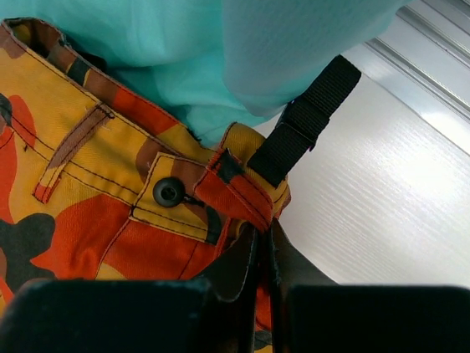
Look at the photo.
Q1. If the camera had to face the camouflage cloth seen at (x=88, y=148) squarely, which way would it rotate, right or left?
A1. left

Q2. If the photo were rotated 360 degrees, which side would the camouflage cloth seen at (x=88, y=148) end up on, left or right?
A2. left

